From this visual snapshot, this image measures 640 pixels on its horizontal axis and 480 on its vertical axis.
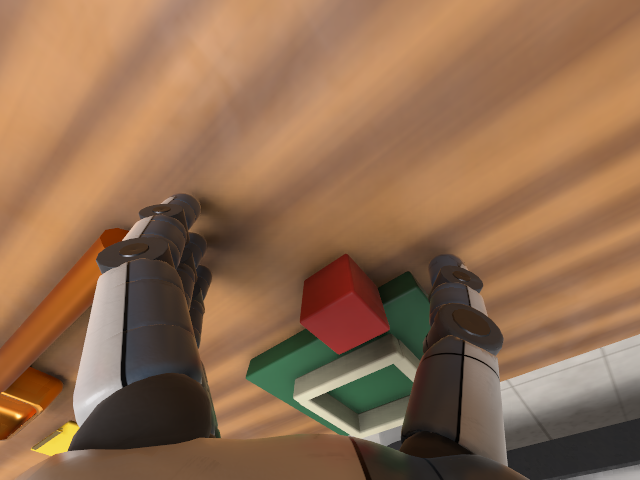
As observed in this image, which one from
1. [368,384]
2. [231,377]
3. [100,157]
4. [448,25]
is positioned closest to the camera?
[448,25]

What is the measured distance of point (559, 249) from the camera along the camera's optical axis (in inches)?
5.73

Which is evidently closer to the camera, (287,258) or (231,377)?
(287,258)

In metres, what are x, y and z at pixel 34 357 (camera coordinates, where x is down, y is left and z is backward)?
(0.087, 0.211, -0.167)

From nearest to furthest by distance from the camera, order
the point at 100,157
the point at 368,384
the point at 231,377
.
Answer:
the point at 100,157 → the point at 368,384 → the point at 231,377

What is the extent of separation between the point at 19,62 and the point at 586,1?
241mm

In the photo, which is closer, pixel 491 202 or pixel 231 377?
pixel 491 202

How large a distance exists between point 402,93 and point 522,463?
277.3 cm

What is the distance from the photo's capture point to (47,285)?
0.164 m

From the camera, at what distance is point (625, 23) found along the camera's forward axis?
3.65 inches

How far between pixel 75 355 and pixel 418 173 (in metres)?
0.319

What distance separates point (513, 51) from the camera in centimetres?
9.7

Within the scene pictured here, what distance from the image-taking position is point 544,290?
162 millimetres

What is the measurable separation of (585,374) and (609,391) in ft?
1.249

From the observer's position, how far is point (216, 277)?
15.9cm

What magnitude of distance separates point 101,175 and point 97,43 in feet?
0.202

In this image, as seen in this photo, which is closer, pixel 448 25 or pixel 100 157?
pixel 448 25

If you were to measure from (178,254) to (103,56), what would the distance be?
0.098 meters

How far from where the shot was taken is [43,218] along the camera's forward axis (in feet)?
0.453

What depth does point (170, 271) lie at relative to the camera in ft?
0.217

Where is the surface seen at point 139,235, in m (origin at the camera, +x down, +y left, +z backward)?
(-0.002, 0.061, -0.076)

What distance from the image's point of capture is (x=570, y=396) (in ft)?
5.873

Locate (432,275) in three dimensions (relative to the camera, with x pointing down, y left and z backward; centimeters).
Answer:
(2.0, -6.3, -12.6)
